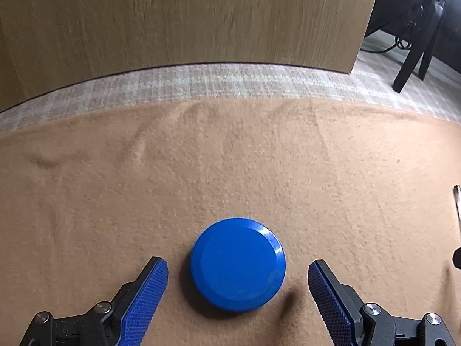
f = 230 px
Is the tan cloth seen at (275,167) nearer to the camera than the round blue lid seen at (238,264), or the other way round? The round blue lid is closer.
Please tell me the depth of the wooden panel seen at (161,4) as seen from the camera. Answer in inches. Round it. Its depth is about 5 in.
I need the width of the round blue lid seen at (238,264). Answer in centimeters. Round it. About 5 cm across.
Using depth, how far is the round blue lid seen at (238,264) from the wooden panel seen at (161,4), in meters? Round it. approx 0.21 m
